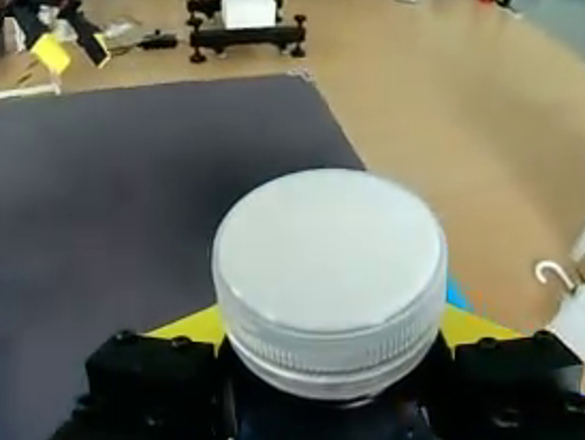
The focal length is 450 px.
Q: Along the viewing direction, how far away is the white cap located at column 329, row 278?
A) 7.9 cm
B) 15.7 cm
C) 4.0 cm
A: A
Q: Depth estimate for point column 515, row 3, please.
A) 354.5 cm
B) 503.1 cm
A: A
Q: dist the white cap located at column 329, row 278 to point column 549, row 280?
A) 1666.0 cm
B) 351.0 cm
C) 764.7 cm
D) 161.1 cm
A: D
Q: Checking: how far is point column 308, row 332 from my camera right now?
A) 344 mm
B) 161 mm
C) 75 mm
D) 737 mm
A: C
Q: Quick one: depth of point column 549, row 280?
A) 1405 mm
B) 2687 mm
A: A
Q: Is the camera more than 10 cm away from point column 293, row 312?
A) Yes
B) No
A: B
